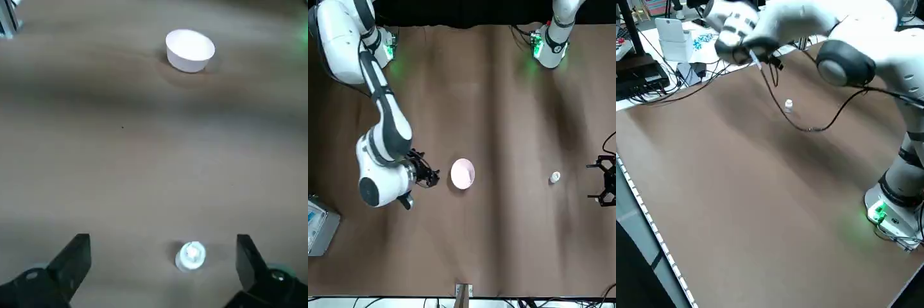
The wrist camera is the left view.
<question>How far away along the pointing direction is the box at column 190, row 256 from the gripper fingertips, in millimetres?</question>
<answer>156</answer>
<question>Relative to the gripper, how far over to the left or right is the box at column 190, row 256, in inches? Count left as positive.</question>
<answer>-0.8</answer>
